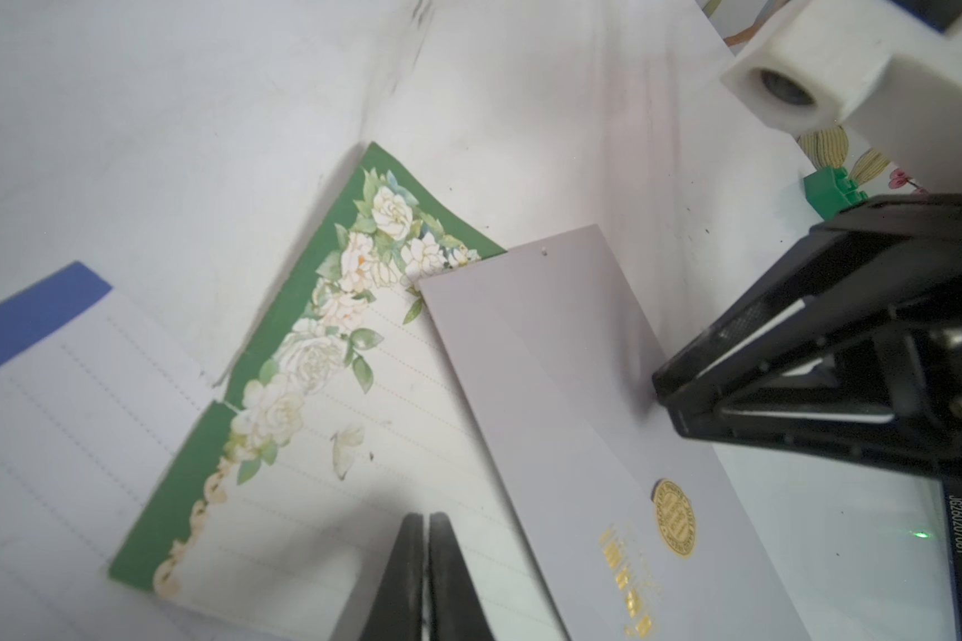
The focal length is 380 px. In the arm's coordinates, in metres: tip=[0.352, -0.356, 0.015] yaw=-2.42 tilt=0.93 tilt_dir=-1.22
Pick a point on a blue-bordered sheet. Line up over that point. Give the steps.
Blue-bordered sheet: at (14, 434)
Going straight down, the gripper lands at: (420, 535)
Gap right in the image ≈ -0.086 m
Gap up in the image ≈ 0.021 m
Image right, in the arm's axes = (cos(yaw), sin(yaw)) = (cos(-2.42), sin(-2.42)) = (-0.751, -0.661)
Image up, in the arm's axes = (-sin(yaw), cos(yaw)) = (0.661, -0.751)
Move = gap right * image right + gap up * image up = -0.086 * (-0.751, -0.661) + 0.021 * (0.661, -0.751) = (0.078, 0.041) m
New position = tip + move = (0.352, -0.356) + (0.078, 0.041) = (0.430, -0.315) m
Length of the move = sqrt(0.078^2 + 0.041^2) = 0.088 m
Lined up before moving (within 0.02 m)? 0.088 >= 0.02, so no
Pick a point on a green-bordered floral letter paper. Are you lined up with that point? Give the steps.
Green-bordered floral letter paper: at (303, 405)
Going straight down, the gripper lands at: (420, 535)
Gap right in the image ≈ -0.033 m
Gap up in the image ≈ 0.029 m
Image right, in the arm's axes = (cos(yaw), sin(yaw)) = (cos(-2.42), sin(-2.42)) = (-0.751, -0.661)
Image up, in the arm's axes = (-sin(yaw), cos(yaw)) = (0.661, -0.751)
Move = gap right * image right + gap up * image up = -0.033 * (-0.751, -0.661) + 0.029 * (0.661, -0.751) = (0.044, 0.000) m
New position = tip + move = (0.352, -0.356) + (0.044, 0.000) = (0.396, -0.356) m
Length of the move = sqrt(0.044^2 + 0.000^2) = 0.044 m
Lined up (within 0.02 m)? 0.044 >= 0.02, so no
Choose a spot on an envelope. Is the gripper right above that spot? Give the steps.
Envelope: at (563, 376)
Going straight down, the gripper lands at: (420, 535)
Gap right in the image ≈ 0.057 m
Gap up in the image ≈ 0.045 m
Image right, in the arm's axes = (cos(yaw), sin(yaw)) = (cos(-2.42), sin(-2.42)) = (-0.751, -0.661)
Image up, in the arm's axes = (-sin(yaw), cos(yaw)) = (0.661, -0.751)
Move = gap right * image right + gap up * image up = 0.057 * (-0.751, -0.661) + 0.045 * (0.661, -0.751) = (-0.013, -0.071) m
New position = tip + move = (0.352, -0.356) + (-0.013, -0.071) = (0.339, -0.427) m
Length of the move = sqrt((-0.013)^2 + (-0.071)^2) = 0.072 m
Lined up (within 0.02 m)? 0.072 >= 0.02, so no
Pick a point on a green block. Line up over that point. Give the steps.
Green block: at (833, 193)
Going straight down, the gripper lands at: (420, 535)
Gap right in the image ≈ 0.385 m
Gap up in the image ≈ 0.227 m
Image right, in the arm's axes = (cos(yaw), sin(yaw)) = (cos(-2.42), sin(-2.42)) = (-0.751, -0.661)
Image up, in the arm's axes = (-sin(yaw), cos(yaw)) = (0.661, -0.751)
Move = gap right * image right + gap up * image up = 0.385 * (-0.751, -0.661) + 0.227 * (0.661, -0.751) = (-0.139, -0.425) m
New position = tip + move = (0.352, -0.356) + (-0.139, -0.425) = (0.213, -0.781) m
Length of the move = sqrt((-0.139)^2 + (-0.425)^2) = 0.447 m
Lined up before moving (within 0.02 m)? 0.447 >= 0.02, so no
